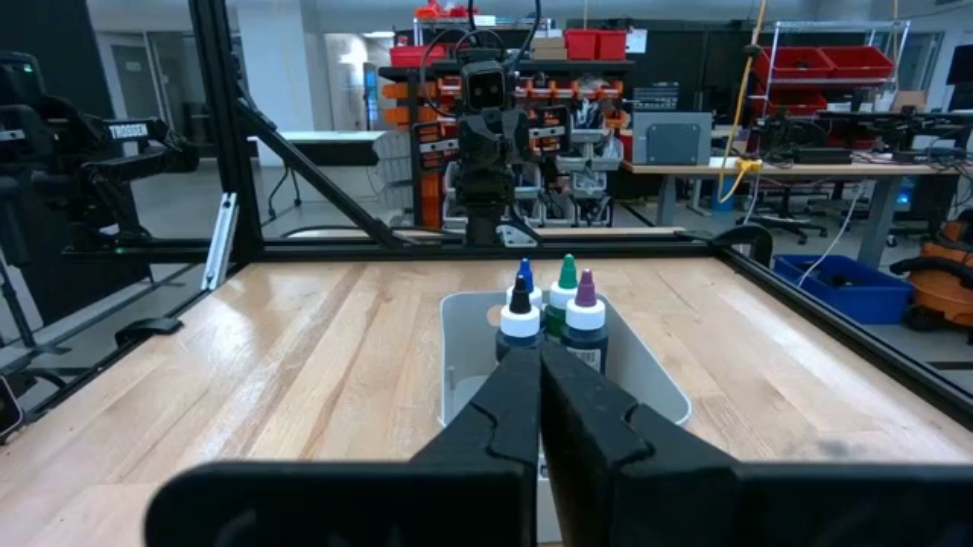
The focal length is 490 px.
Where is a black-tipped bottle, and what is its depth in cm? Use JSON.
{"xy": [519, 335], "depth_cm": 34.3}
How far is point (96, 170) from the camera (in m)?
0.694
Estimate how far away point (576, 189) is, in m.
2.292
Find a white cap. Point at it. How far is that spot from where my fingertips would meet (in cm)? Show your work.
Where the fingertips would meet: pixel (536, 360), depth ≈ 10.9 cm
White cap: pixel (586, 318), depth ≈ 34.8 cm
Forward = object depth - fingertip depth = 34.8 - 10.9 = 23.9 cm
Right of the fingertips ≈ 5.8 cm
Down from the fingertips ≈ 1.1 cm
Total distance = √(forward² + right² + down²) = √(23.9² + 5.8² + 1.1²) = 24.6 cm
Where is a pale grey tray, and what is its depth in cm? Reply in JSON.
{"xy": [633, 369], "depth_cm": 34.2}
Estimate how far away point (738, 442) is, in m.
0.358
